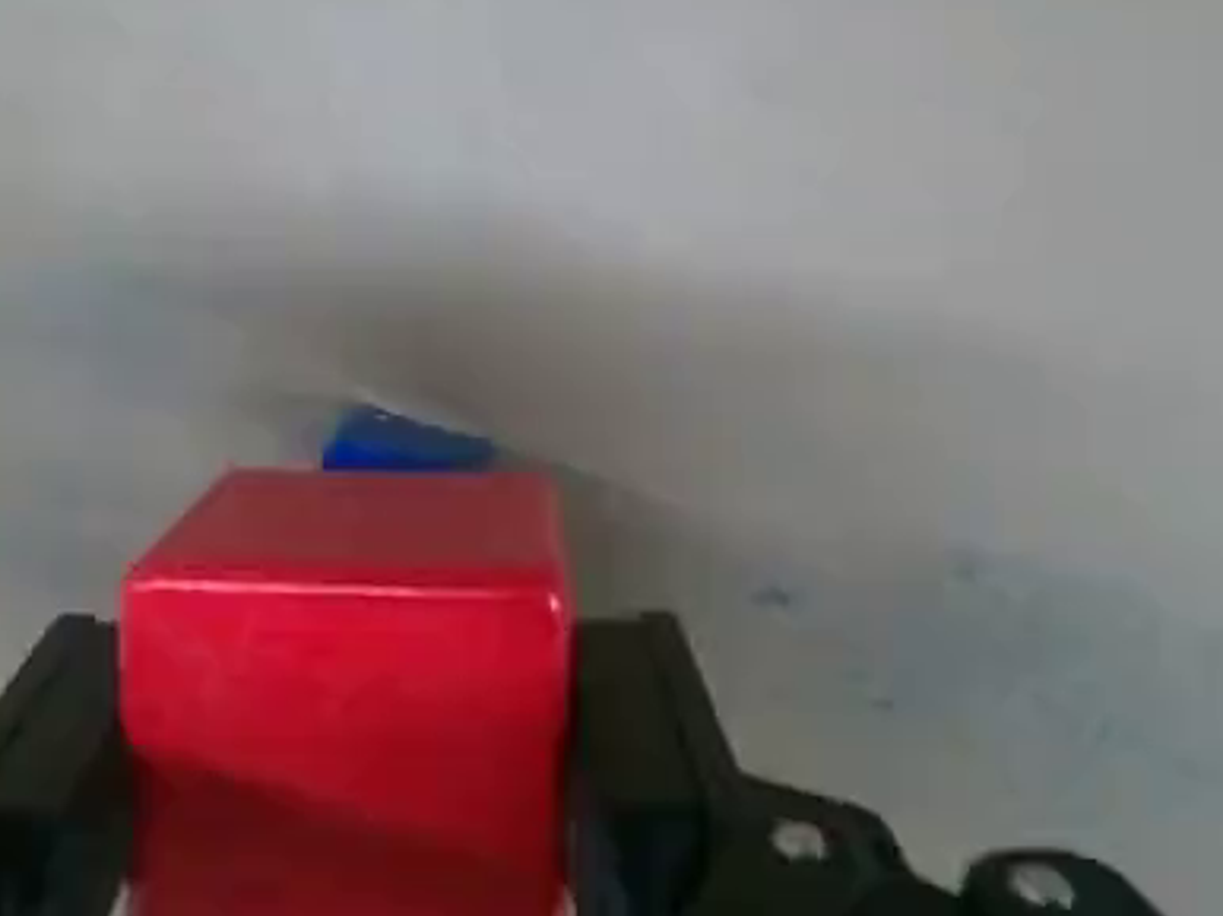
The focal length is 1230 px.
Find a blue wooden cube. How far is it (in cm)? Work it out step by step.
Pixel: (400, 442)
Opposite edges: (327, 438), (483, 438)
Span in pixels = 483 - 327 = 156 px
Physical span ≈ 3.3 cm
Depth = focal length * physical span / span in pixels = 1230 * 3.3 / 156 = 26.0 cm
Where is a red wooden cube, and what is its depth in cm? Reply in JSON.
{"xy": [346, 727], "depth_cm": 12.3}
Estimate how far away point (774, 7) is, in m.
0.248
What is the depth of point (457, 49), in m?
0.251
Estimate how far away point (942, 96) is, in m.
0.248
